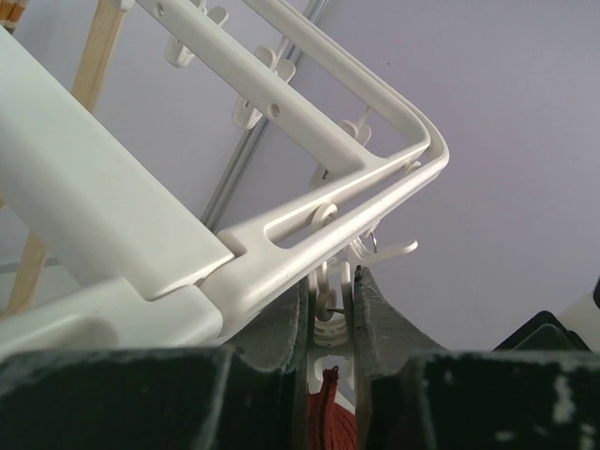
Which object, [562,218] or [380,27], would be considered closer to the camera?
[562,218]

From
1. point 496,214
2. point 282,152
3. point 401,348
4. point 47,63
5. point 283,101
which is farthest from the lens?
point 282,152

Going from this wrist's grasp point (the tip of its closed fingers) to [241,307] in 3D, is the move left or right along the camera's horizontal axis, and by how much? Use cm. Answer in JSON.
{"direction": "left", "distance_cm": 2.4}

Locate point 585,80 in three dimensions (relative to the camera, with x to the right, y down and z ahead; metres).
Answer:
(0.443, -0.225, 0.581)

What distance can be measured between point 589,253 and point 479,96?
1.032 feet

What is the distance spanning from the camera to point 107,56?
1.396ft

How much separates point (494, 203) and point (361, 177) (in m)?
0.616

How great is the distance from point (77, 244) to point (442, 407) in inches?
2.98

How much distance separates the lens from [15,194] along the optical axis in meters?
0.090

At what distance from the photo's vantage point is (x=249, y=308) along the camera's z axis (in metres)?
0.081

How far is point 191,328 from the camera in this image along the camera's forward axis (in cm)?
7.3

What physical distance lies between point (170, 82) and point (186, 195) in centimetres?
26.8

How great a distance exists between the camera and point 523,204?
0.640 metres

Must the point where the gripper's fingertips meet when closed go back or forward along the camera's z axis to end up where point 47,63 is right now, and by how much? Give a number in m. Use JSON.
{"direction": "forward", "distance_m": 0.385}

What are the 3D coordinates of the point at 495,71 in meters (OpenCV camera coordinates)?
(0.328, -0.258, 0.645)

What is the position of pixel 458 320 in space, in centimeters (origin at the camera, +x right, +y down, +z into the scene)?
(29.1, 17.4, 71.1)

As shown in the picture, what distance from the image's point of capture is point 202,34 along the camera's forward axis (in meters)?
0.171

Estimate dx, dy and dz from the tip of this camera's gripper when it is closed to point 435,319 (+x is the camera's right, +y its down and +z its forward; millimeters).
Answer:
(241, 159, 585)

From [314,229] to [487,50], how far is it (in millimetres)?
690

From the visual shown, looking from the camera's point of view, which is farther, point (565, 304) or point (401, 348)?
point (565, 304)

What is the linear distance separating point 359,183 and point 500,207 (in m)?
0.618

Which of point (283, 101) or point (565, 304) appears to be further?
point (565, 304)

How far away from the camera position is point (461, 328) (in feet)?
2.326

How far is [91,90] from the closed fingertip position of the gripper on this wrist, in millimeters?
401

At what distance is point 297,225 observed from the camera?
0.106m

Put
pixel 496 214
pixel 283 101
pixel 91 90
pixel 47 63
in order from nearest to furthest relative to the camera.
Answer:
pixel 283 101 < pixel 91 90 < pixel 47 63 < pixel 496 214

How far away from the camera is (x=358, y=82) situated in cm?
21.8
